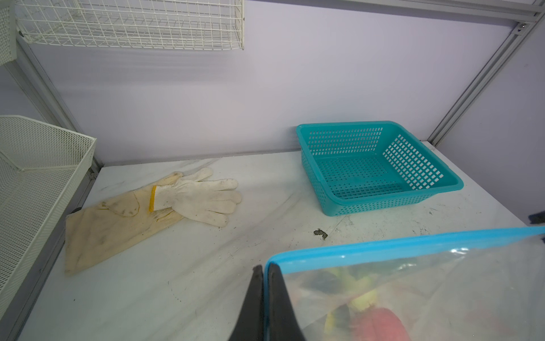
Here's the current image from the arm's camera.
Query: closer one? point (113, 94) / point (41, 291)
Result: point (41, 291)
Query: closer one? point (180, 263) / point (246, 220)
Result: point (180, 263)
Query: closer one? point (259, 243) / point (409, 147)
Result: point (259, 243)
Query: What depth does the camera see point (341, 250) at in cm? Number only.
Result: 11.5
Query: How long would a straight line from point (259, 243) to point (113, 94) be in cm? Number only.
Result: 45.9
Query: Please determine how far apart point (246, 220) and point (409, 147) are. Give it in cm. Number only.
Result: 50.5
